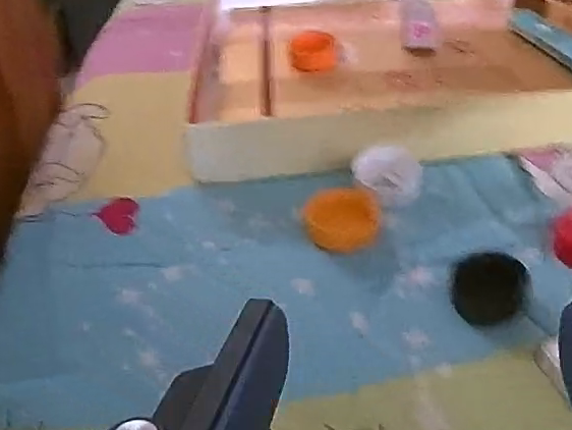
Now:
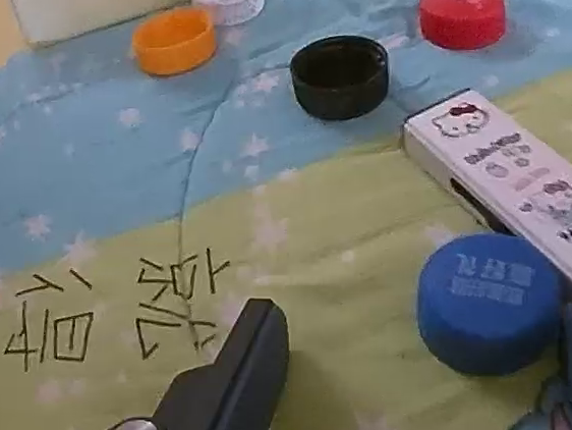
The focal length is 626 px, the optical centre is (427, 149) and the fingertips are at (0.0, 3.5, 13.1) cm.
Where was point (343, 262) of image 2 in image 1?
out of view
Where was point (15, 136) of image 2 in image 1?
[193, 279]
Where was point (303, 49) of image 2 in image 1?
[460, 258]
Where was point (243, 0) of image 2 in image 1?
[401, 188]
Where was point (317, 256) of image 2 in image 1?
out of view
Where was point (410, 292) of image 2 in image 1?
out of view
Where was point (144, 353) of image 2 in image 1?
out of view
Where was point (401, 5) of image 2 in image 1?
[537, 219]
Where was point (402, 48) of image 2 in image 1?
[537, 263]
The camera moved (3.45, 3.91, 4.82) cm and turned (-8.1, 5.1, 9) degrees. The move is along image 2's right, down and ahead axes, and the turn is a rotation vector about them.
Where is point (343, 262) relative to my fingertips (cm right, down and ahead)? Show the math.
In image 1: out of view, so can't triangulate
Depth ≈ 14.3 cm
Right of the camera = (x - centre x) × depth / focal length = (343 - 427) × 14.3 / 626 = -1.9 cm
Down from the camera = (y - centre y) × depth / focal length = (262 - 149) × 14.3 / 626 = 2.6 cm
Offset = (right, down, depth) - fingertips = (-1.9, 2.6, 14.3) - (0.0, 3.5, 13.1) = (-1.9, -0.9, 1.2) cm
Would closing now pinch that exact spot? maybe
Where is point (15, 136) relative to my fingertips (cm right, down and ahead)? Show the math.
In image 1: (193, 279)
Lens distortion: too large to triangulate
Depth ≈ 18.0 cm
Right of the camera ≈ -14.1 cm
Down from the camera ≈ -0.5 cm
Offset = (right, down, depth) - fingertips = (-14.1, -0.5, 18.0) - (0.0, 3.5, 13.1) = (-14.1, -4.0, 4.9) cm
Would closing now pinch that exact spot? no
